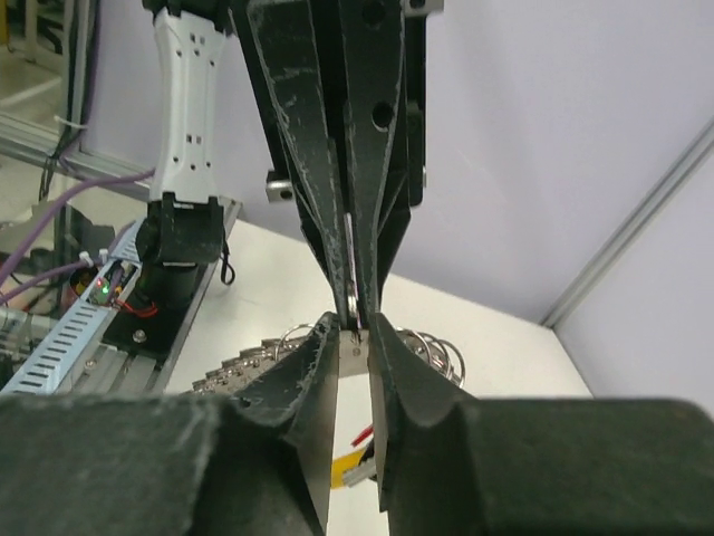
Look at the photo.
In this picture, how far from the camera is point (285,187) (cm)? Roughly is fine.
21 centimetres.
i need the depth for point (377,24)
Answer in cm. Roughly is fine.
15 centimetres.
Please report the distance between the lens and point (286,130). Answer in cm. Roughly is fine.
16 centimetres.
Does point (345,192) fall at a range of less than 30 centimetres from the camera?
Yes.
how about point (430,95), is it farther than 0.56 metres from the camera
Yes.
